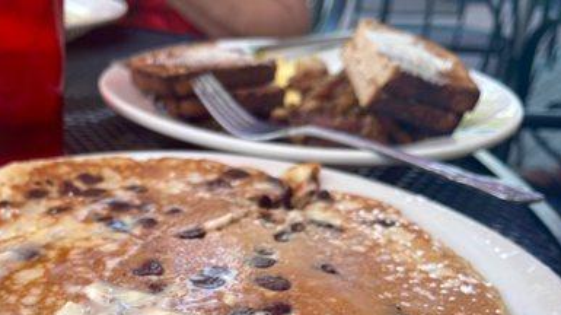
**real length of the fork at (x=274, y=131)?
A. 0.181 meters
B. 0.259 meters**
A. 0.181 meters

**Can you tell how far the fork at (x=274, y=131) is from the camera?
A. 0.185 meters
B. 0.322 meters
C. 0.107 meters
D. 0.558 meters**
D. 0.558 meters

